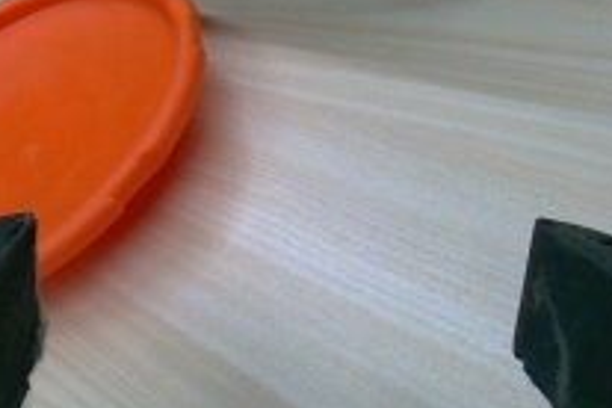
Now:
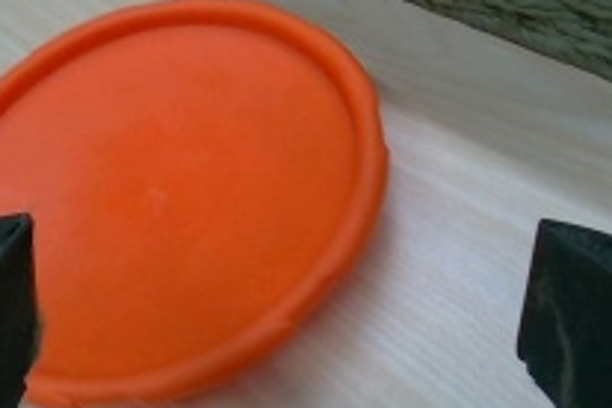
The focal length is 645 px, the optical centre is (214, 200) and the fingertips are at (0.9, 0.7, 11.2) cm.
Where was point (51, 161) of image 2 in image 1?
out of view
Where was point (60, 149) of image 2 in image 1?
out of view
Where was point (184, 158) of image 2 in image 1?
[55, 114]
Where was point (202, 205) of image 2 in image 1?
[69, 147]
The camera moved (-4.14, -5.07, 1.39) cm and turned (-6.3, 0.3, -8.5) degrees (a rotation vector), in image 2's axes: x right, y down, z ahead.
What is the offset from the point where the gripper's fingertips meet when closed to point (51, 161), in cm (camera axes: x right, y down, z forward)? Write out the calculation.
Same point in image 1: out of view, so can't triangulate
Estimated depth ≈ 22.6 cm
Right of the camera = (x − centre x) × depth ÷ focal length = (51 − 214) × 22.6 ÷ 645 = -5.7 cm
Down from the camera = (y − centre y) × depth ÷ focal length = (161 − 200) × 22.6 ÷ 645 = -1.4 cm
From the fingertips = (right, down, depth) − fingertips = (-5.7, -1.4, 22.6) − (0.9, 0.7, 11.2) = (-6.6, -2.1, 11.4) cm
Between the fingers? no
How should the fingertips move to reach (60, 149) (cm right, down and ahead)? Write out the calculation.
Same point in image 1: out of view, so can't triangulate
Estimated depth ≈ 22.8 cm
Right of the camera = (x − centre x) × depth ÷ focal length = (60 − 214) × 22.8 ÷ 645 = -5.4 cm
Down from the camera = (y − centre y) × depth ÷ focal length = (149 − 200) × 22.8 ÷ 645 = -1.8 cm
From the fingertips = (right, down, depth) − fingertips = (-5.4, -1.8, 22.8) − (0.9, 0.7, 11.2) = (-6.3, -2.5, 11.6) cm
Between the fingers? no
